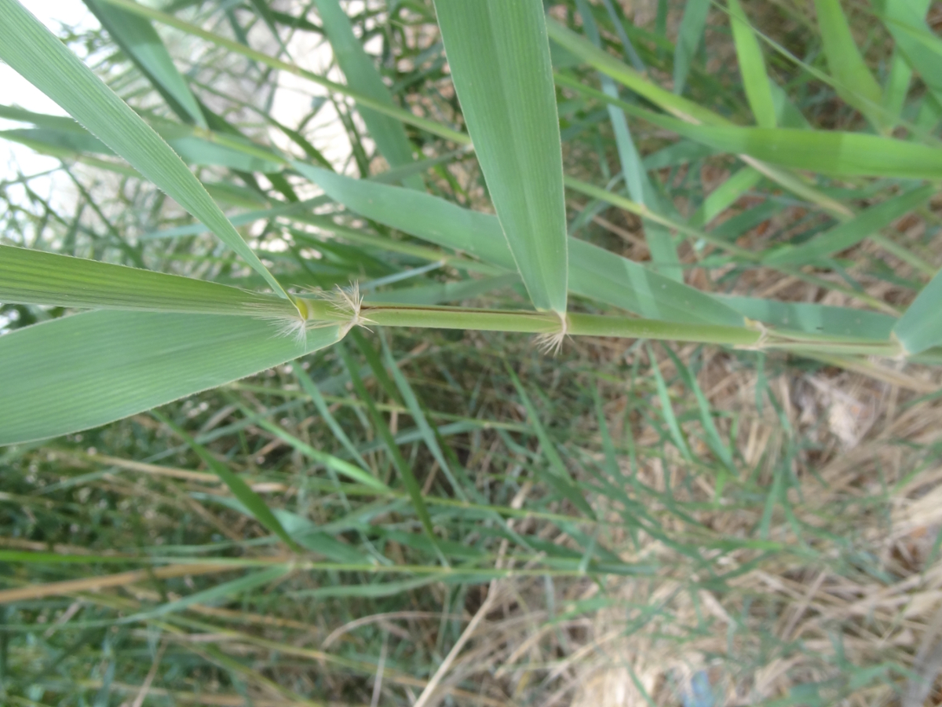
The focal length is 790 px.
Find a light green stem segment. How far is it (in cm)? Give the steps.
Location: (593, 327)
Edge pixels: (306, 308), (900, 350)
Span in the image = sqrt((900 - 306)^2 + (350 - 308)^2) = 595 px
Physical span: about 14.7 cm
Distance = focal length * physical span / span in the image = 790 * 14.7 / 595 = 19.5 cm
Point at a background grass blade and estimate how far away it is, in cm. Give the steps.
Location: (852, 228)
Edge pixels: (769, 262), (933, 190)
Span in the image = sqrt((933 - 769)^2 + (262 - 190)^2) = 179 px
Physical span: about 6.7 cm
Distance = focal length * physical span / span in the image = 790 * 6.7 / 179 = 29.6 cm
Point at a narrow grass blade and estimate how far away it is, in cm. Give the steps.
Location: (494, 249)
Edge pixels: (293, 166), (743, 320)
Span in the image = sqrt((743 - 293)^2 + (320 - 166)^2) = 476 px
Physical span: about 14.4 cm
Distance = focal length * physical span / span in the image = 790 * 14.4 / 476 = 23.9 cm
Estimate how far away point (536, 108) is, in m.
0.175
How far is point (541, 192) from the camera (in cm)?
18.3
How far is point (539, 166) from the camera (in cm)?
18.1
